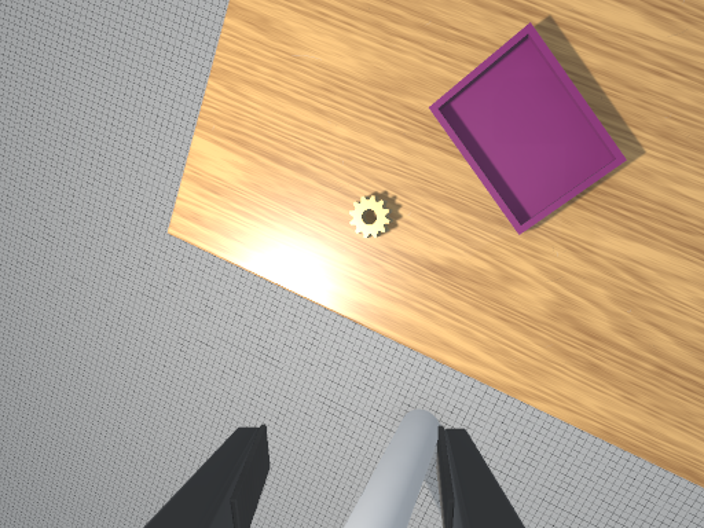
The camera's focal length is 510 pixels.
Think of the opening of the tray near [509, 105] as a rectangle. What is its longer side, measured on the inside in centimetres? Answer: 9
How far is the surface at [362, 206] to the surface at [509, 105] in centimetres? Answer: 11
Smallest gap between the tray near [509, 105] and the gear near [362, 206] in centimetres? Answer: 6
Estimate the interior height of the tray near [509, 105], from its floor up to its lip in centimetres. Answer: 1
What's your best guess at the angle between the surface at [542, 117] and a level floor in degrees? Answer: 0
